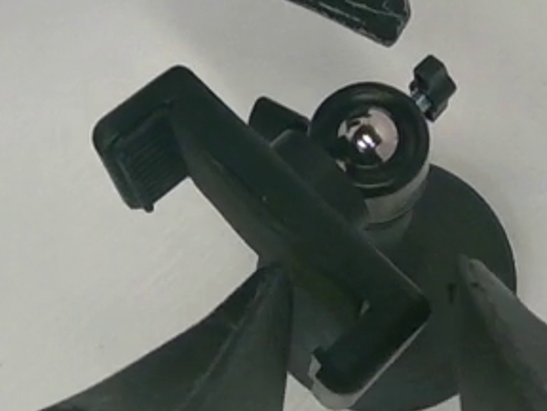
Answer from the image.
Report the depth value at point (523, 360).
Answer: It's 90 millimeters away.
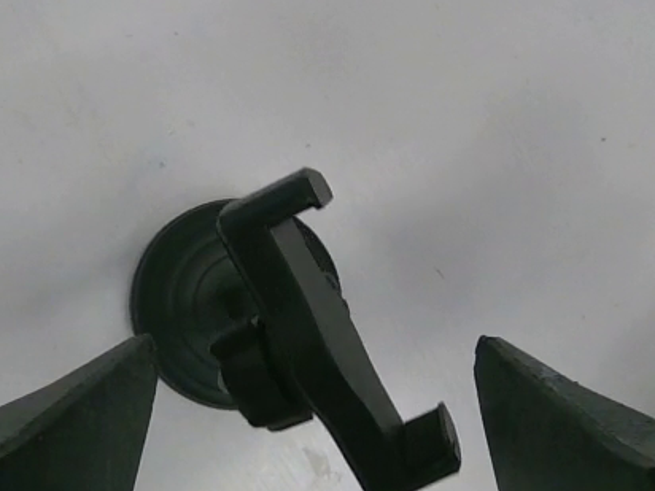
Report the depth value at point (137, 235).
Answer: It's 325 millimeters away.
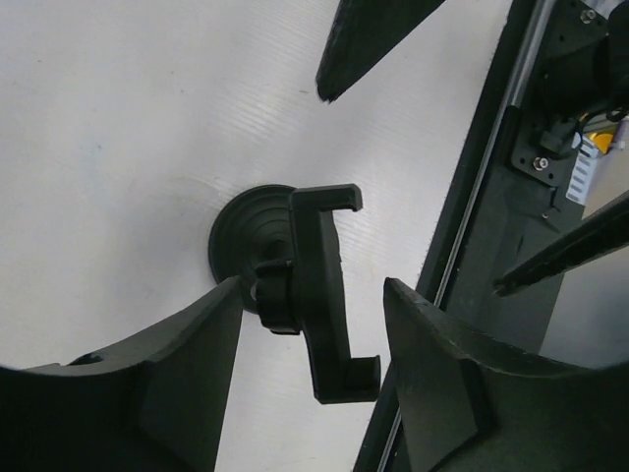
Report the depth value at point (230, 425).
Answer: It's 332 millimeters away.
